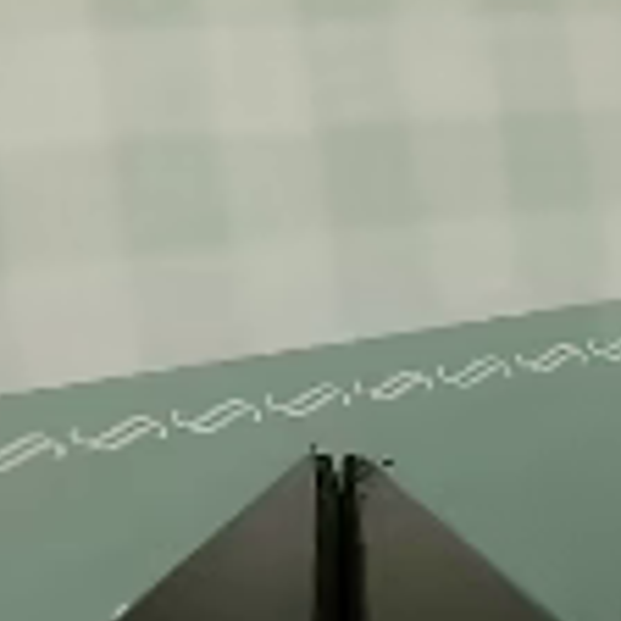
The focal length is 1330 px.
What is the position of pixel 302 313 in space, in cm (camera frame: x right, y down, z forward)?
(-0.3, 0.1, 45.8)

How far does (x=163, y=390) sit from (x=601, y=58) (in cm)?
22.2

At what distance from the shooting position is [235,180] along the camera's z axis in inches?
17.85

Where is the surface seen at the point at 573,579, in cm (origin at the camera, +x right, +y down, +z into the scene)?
(9.7, 9.9, 48.7)

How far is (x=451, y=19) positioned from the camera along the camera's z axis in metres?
0.495

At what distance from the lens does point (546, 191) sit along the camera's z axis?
50.4cm

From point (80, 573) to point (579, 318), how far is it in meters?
0.209

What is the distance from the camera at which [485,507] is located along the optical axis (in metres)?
0.477

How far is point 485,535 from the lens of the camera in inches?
18.71

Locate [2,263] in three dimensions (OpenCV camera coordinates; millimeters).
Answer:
(-96, -15, 419)

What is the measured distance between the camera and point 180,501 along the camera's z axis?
432mm

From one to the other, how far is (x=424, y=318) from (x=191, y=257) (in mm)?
89

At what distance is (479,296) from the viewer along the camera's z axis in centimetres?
48.6

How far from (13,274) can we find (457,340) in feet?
0.522

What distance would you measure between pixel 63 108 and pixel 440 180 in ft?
0.456

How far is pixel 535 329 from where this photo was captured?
49.5 cm

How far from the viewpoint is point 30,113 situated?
428 mm
